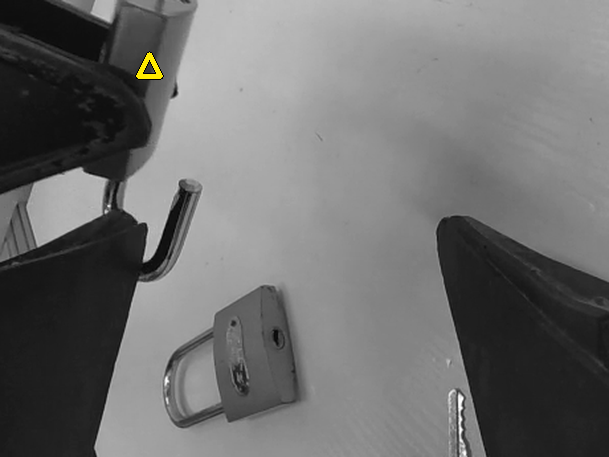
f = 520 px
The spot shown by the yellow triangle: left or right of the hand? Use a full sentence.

For alignment with the spot shown by the yellow triangle, the direction of travel is left.

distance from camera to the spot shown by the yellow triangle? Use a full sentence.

The depth of the spot shown by the yellow triangle is 4.2 inches.

